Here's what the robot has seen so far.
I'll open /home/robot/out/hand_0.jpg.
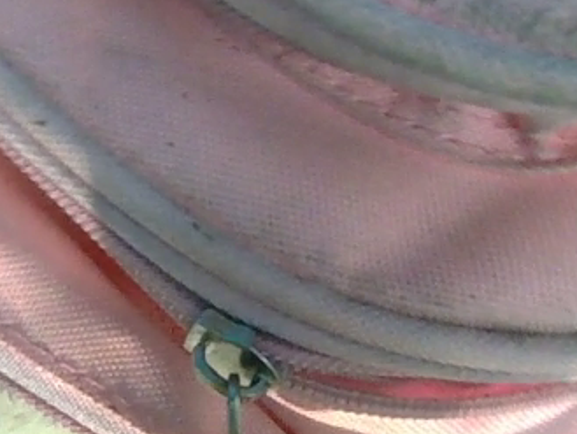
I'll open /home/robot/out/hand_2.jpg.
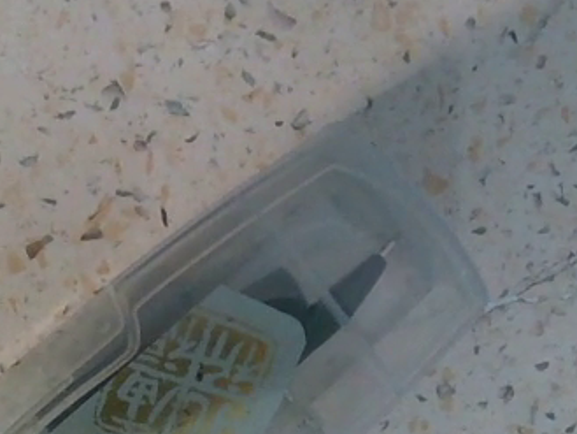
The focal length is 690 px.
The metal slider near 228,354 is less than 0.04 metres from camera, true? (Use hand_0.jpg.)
No.
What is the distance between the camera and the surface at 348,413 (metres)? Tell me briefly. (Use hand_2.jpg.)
Looks like 0.123 metres.
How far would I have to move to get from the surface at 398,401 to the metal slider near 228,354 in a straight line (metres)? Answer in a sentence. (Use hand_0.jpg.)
It comes to 0.026 metres.
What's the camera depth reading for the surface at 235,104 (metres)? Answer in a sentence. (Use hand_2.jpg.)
It's 0.113 metres away.
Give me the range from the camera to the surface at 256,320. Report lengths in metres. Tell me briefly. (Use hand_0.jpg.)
0.088 metres or so.
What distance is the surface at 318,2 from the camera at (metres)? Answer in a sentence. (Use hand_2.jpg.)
The camera is 0.117 metres from the surface at 318,2.
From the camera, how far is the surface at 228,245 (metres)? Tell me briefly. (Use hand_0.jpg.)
Around 0.085 metres.
